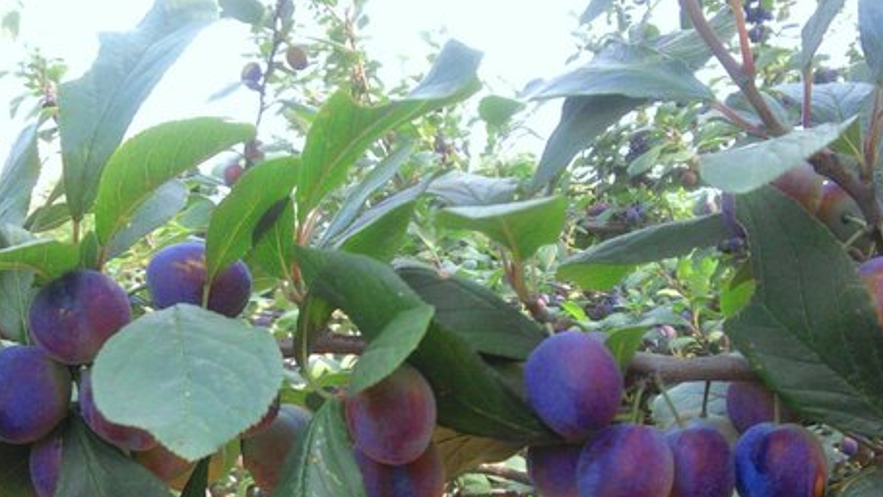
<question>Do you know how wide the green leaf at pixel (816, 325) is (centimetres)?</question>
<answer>4.0 cm</answer>
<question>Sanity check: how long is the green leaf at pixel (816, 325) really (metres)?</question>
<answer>0.079 m</answer>
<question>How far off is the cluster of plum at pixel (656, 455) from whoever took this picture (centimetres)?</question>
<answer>39.6 cm</answer>
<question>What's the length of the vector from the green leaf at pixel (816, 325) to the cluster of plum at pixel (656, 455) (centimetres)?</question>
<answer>5.9 cm</answer>
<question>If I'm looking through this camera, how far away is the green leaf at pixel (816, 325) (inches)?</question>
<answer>15.2 in</answer>
